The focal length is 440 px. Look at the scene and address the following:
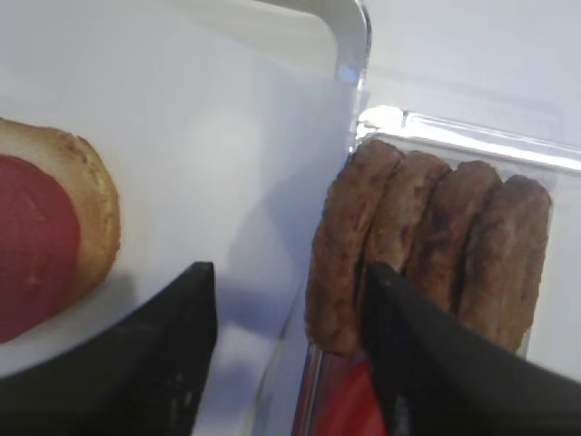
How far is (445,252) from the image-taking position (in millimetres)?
162

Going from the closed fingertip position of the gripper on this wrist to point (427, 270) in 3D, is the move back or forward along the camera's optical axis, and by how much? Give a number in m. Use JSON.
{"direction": "forward", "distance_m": 0.040}

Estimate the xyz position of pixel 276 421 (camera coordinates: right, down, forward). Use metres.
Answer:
(-0.008, 0.109, 0.224)

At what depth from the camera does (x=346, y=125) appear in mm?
226

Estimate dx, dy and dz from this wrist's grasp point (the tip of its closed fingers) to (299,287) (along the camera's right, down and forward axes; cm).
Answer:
(0.4, 1.7, 10.2)

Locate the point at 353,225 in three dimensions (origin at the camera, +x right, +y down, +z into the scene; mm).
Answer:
(20, 7, 150)

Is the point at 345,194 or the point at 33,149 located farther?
the point at 33,149

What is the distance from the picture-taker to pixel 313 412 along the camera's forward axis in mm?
186

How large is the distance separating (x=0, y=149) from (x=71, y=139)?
0.027 m

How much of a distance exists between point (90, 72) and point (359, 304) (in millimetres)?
165

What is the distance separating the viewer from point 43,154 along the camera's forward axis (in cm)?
19.0

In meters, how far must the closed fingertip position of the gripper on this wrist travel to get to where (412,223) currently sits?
0.060

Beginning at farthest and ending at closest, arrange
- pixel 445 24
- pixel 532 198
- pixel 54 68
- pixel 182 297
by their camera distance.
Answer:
1. pixel 445 24
2. pixel 54 68
3. pixel 532 198
4. pixel 182 297

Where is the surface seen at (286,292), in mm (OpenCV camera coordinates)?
(-3, 44, 224)

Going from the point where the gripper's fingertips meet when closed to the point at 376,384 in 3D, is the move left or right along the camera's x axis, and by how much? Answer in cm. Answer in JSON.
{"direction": "right", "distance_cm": 2.1}

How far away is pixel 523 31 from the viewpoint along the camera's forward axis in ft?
0.792

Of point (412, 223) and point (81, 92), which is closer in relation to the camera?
point (412, 223)

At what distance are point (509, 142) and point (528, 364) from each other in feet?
0.468

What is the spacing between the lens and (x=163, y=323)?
8.4 cm

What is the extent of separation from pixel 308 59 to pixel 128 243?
0.127 m

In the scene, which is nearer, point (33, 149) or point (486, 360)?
point (486, 360)

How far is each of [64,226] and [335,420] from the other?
0.456 ft

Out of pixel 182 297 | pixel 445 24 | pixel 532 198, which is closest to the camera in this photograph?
pixel 182 297

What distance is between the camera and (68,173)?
19.3 centimetres

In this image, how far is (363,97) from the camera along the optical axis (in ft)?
0.702

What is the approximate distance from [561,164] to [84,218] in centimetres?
20.9

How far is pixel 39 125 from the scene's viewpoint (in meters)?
0.209
